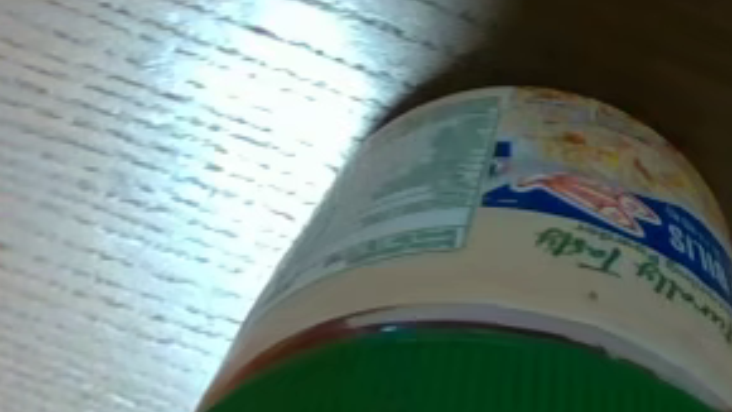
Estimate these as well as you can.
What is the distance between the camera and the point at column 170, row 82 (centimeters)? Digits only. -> 13.5
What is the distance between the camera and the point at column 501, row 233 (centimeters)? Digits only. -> 8.4
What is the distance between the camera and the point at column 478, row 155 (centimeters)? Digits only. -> 10.0
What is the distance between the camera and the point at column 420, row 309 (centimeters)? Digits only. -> 7.5
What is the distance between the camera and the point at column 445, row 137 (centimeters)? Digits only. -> 10.7
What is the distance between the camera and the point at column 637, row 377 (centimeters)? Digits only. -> 6.9
